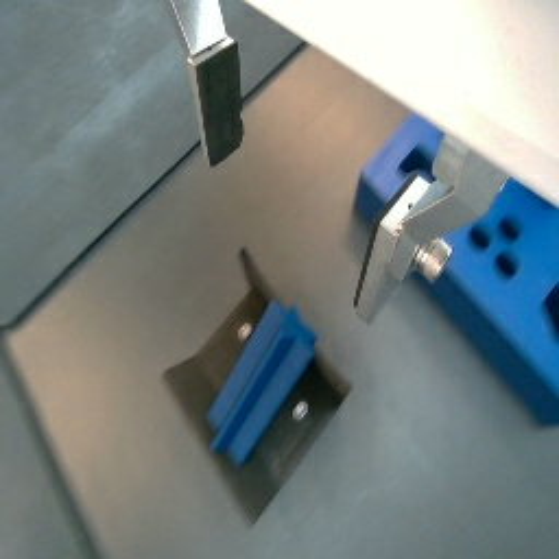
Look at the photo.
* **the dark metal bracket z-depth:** 12 inches
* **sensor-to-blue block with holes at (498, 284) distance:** 11 inches
